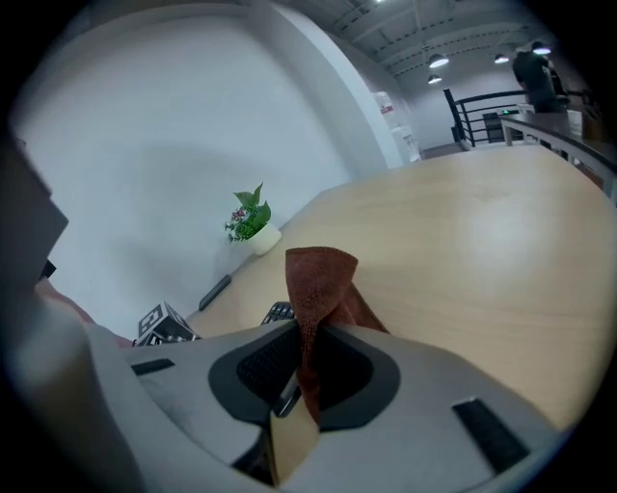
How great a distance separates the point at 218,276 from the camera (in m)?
0.53

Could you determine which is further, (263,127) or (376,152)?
(376,152)

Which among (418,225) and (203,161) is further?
(203,161)

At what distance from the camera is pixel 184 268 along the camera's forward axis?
453 mm

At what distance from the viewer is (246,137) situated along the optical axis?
1.878ft

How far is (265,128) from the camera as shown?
62.6 centimetres

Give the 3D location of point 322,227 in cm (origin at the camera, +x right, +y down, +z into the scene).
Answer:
(4.5, -5.4, 42.5)

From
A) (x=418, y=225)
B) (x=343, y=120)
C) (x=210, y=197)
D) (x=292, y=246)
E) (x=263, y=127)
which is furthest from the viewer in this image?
(x=343, y=120)

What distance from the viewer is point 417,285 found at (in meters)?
0.15

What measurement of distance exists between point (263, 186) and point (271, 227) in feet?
0.85

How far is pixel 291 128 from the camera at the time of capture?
72.0cm

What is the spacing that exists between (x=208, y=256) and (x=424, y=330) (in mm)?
649

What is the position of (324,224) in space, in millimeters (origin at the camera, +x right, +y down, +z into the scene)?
(52, -64, 433)

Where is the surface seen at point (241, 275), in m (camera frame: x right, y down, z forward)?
(-0.229, 0.105, 0.474)

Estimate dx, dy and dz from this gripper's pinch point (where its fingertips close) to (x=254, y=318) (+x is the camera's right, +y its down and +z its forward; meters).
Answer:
(-0.101, 0.093, 0.158)

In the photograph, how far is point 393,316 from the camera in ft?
0.45

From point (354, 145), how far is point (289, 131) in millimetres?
531

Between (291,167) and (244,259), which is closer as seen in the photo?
(244,259)

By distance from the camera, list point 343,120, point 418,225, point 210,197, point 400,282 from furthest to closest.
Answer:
point 343,120
point 210,197
point 418,225
point 400,282

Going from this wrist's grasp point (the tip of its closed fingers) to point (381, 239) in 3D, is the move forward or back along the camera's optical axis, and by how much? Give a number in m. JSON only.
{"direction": "forward", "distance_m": 0.141}

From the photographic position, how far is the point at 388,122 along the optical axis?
3.873 ft

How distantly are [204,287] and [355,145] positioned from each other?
129.9 centimetres

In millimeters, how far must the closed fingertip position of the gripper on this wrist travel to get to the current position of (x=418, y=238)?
214

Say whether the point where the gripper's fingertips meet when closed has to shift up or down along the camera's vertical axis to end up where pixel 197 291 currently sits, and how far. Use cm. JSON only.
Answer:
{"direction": "down", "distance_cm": 12.7}

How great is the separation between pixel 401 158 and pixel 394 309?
179.3 centimetres

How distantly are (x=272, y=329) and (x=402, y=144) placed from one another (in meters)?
1.96

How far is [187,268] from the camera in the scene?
0.46 meters
